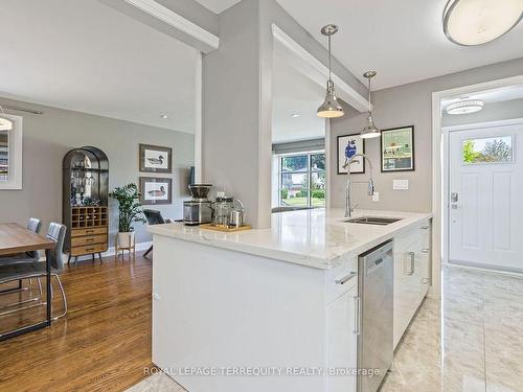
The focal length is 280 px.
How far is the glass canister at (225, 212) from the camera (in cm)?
169.2
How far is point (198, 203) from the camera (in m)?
1.79
